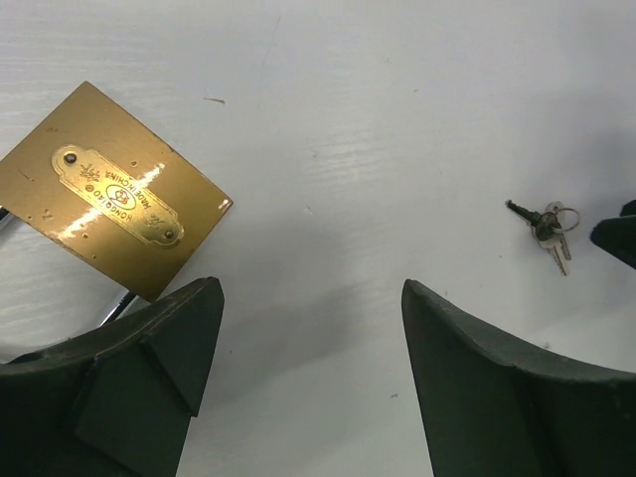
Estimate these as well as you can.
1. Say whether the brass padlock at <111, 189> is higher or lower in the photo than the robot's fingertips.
higher
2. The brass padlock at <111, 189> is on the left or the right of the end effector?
left
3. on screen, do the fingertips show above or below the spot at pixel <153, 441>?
above
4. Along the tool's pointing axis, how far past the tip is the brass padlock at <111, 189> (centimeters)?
1.7
